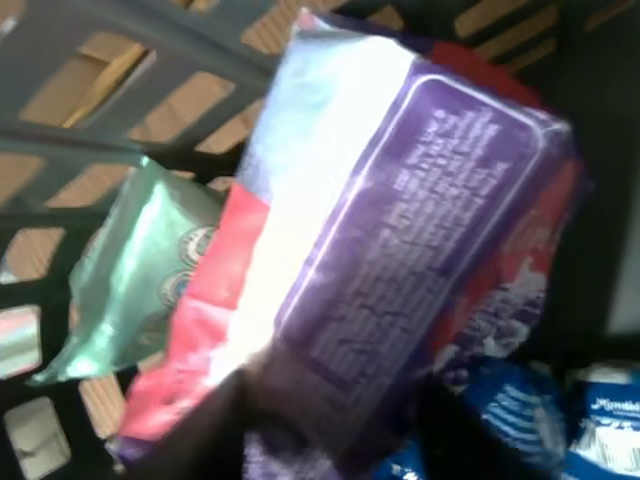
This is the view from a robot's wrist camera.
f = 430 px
Query: depth of the pale green packet at 134,280
A rough figure will do. Write numbers in words.
Result: Five inches
Query: Report the depth value at the surface at 411,304. A rough figure will do. Write numbers in words.
Result: Three inches
Query: Looking at this photo, what's the depth of the purple packet at 420,254? A rough figure will do. Write numbers in words.
Result: Three inches
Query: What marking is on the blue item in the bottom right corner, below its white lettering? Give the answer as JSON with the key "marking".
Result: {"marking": "barcode"}
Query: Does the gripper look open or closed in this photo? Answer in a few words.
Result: Partly open, around an item
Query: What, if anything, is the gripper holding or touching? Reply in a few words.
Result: A purple and red packet
